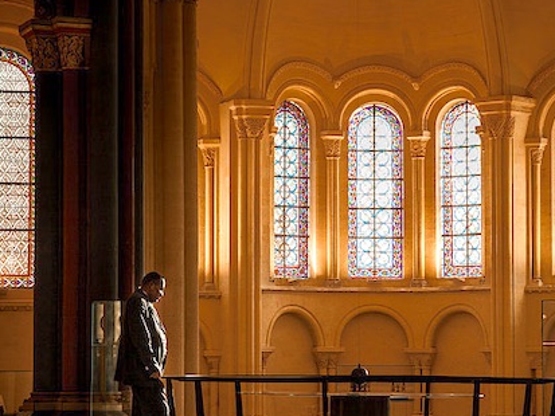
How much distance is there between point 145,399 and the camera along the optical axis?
14.0 m

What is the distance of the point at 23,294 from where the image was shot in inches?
1117

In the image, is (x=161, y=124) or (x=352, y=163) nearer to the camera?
(x=161, y=124)

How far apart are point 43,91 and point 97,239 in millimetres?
1820

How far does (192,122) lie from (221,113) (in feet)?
22.6

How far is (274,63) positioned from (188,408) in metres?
8.85

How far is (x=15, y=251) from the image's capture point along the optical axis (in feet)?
94.8

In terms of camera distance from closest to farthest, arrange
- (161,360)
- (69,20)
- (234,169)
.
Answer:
(161,360) → (69,20) → (234,169)

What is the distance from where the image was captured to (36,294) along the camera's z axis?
1919cm

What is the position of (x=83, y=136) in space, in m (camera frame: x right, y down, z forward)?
(-2.15, -0.80, 19.07)

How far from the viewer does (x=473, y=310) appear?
30.0 metres

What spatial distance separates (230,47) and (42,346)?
1149cm

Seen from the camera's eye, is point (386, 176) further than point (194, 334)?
Yes

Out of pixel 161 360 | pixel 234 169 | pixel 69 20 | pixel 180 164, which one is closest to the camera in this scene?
pixel 161 360

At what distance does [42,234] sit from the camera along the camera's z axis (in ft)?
62.8

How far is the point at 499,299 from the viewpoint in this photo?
96.0 feet

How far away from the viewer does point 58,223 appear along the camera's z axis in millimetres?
19123

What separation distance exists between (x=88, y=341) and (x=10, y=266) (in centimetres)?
1021

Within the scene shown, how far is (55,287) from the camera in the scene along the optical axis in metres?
19.1

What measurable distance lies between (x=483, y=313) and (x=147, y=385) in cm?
1661

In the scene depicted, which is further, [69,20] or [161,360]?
[69,20]

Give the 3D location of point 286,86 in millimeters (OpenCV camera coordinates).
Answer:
(168, -2167, 30393)

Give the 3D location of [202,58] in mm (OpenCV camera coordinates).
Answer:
(-1302, -2596, 29606)
